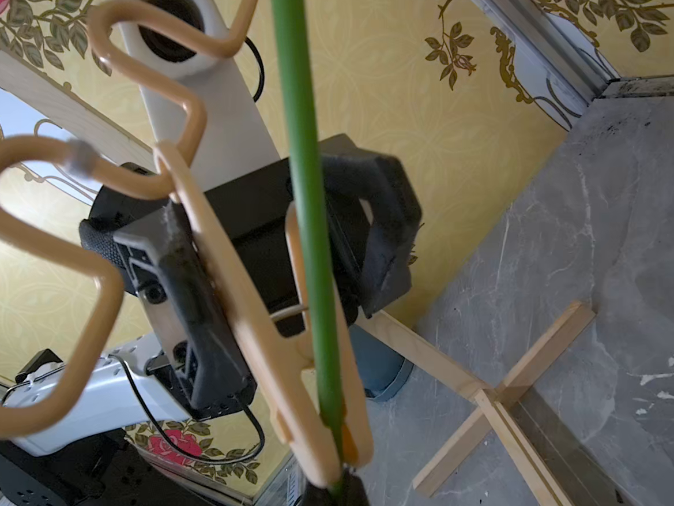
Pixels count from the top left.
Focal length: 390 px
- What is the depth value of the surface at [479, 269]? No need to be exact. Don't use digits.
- twenty-four inches
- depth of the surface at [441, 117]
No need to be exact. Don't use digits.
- twenty-six inches
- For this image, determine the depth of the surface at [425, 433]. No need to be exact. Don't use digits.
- twenty inches
